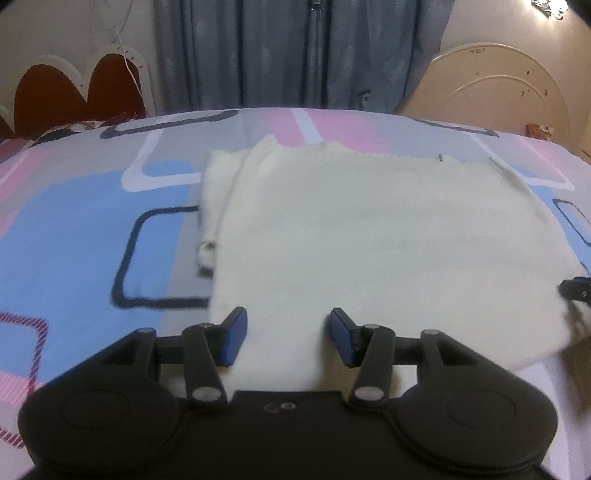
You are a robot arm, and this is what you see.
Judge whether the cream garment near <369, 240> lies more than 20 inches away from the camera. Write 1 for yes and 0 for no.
0
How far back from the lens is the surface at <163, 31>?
32.4 inches.
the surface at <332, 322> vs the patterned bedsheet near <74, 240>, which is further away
The patterned bedsheet near <74, 240>.
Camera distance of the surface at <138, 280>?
7.2 inches.
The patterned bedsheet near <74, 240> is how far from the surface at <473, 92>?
70.5 inches.
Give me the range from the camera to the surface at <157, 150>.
12.7 inches.
